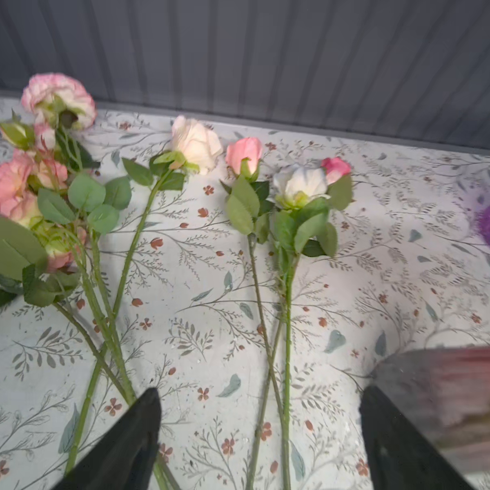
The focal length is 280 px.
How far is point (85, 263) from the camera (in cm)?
29.5
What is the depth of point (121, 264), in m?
0.33
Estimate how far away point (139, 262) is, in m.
0.33
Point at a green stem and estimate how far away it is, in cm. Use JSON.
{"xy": [269, 354], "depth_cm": 29.7}
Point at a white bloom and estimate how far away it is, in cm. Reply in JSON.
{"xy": [195, 140], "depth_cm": 38.7}
